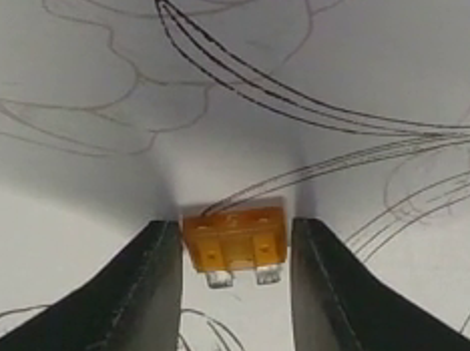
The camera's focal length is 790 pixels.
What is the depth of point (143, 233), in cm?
13.3
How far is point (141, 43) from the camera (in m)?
0.128
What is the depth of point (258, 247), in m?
0.150
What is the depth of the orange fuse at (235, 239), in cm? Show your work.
True span ≈ 1.2 cm
Edges: (232, 210), (239, 270)
Span in pixels = sqrt((239 - 232)^2 + (270 - 210)^2) = 60 px
Distance = focal length * true span / span in pixels = 790 * 1.2 / 60 = 15.8 cm
